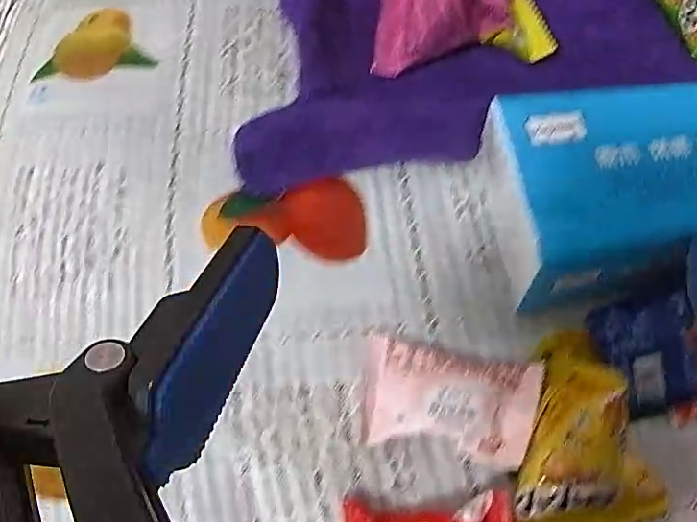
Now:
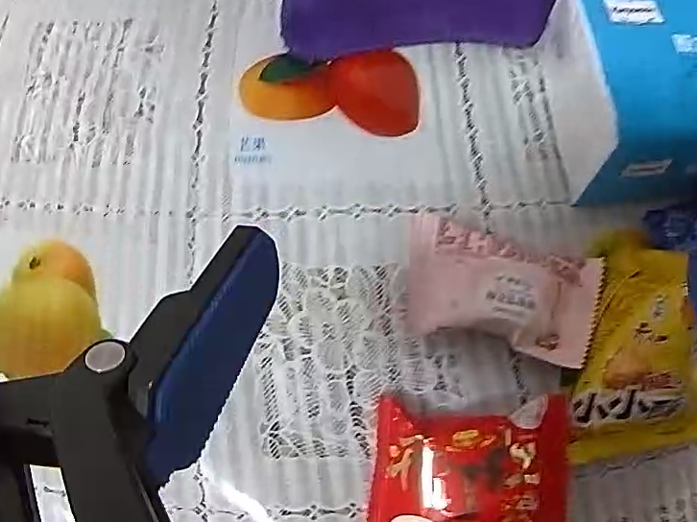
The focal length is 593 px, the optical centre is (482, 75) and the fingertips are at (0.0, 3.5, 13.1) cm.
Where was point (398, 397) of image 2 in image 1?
[361, 496]
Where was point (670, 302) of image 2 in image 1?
[592, 412]
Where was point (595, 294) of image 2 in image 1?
[536, 396]
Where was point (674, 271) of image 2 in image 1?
[596, 382]
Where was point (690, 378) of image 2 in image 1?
[622, 473]
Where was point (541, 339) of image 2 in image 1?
[485, 442]
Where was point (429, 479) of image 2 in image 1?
out of view
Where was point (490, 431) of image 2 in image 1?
out of view
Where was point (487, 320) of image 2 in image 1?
[432, 429]
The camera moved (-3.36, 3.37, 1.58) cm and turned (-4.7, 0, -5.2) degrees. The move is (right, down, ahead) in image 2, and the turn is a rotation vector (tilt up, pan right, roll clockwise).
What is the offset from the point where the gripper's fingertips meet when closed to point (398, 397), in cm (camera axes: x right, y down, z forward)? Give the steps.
In image 1: (361, 496)
Lens distortion: too large to triangulate
Depth ≈ 19.1 cm
Right of the camera ≈ -3.0 cm
Down from the camera ≈ 11.7 cm
Offset = (right, down, depth) - fingertips = (-3.0, 11.7, 19.1) - (0.0, 3.5, 13.1) = (-3.0, 8.2, 6.0) cm
Between the fingers? no
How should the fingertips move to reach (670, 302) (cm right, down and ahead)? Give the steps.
In image 1: (592, 412)
Lens distortion: significant, but it mostly cancels in the depth
Corrected for the turn = (592, 412) rotated by (4.7, 0, 5.2) degrees = (560, 358)
Disparity in x = 560 - 670 = -110 px
Pixels from centre = 560 - 482 = 78 px
Depth = (focal length * move right - pixels from centre * move ahead) / disparity = (593 * (-3.36) - 78 * 1.58) / (-110) = (-1992.48 - 123.24) / (-110) = -2115.72 / (-110) = 19.2 cm
Right of the camera ≈ 6.7 cm
Down from the camera ≈ 8.1 cm
Offset = (right, down, depth) - fingertips = (6.7, 8.1, 19.2) - (0.0, 3.5, 13.1) = (6.7, 4.6, 6.1) cm
Between the fingers? no
